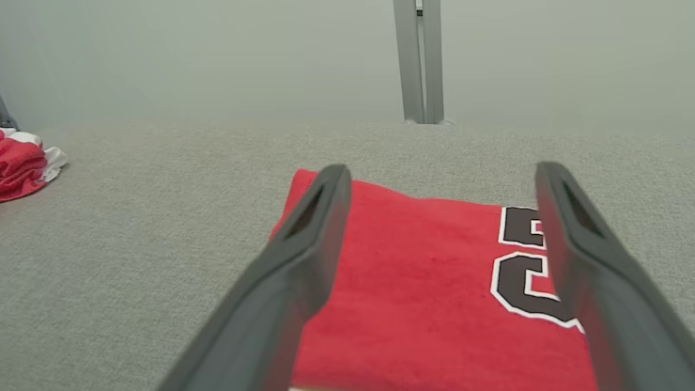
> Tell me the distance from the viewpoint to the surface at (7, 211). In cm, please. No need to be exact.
47
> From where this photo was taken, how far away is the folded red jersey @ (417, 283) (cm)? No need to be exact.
25
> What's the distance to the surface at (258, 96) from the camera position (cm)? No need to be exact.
96
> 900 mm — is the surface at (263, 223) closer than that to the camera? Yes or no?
yes
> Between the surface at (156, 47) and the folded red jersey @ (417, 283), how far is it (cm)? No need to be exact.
91
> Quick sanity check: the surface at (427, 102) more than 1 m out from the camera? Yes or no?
no
